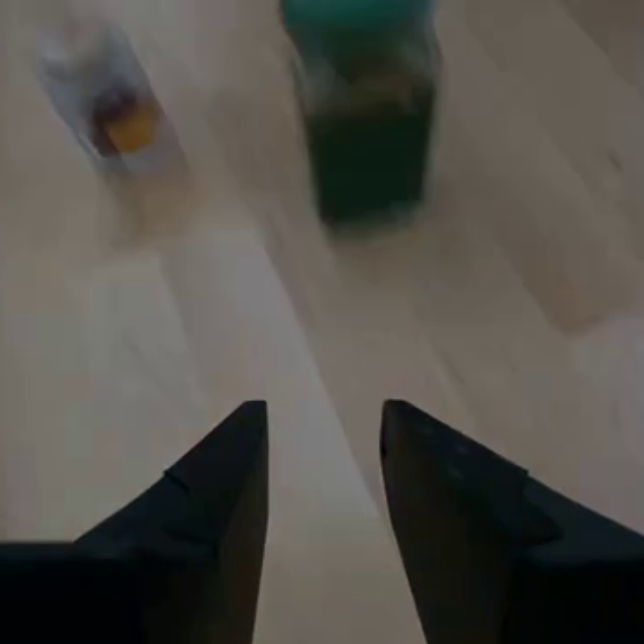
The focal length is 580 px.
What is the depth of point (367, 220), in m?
0.236
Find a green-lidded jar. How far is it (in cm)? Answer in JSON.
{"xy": [362, 38], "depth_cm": 16.5}
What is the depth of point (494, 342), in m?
0.214
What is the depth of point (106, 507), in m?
0.213
